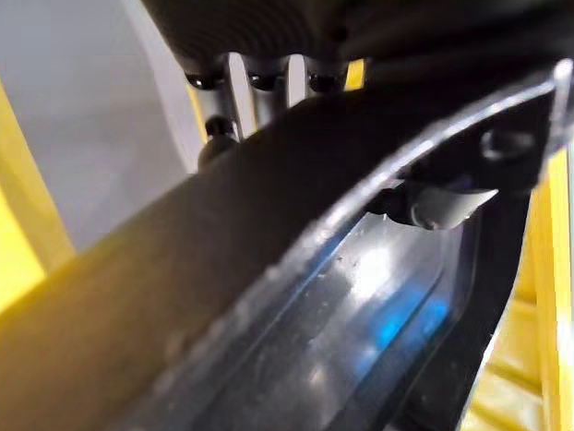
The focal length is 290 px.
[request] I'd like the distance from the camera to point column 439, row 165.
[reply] 66 millimetres
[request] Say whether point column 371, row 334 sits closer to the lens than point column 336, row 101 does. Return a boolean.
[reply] false
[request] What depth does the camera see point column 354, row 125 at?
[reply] 58 millimetres
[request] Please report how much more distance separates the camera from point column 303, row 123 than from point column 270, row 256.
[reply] 22 millimetres
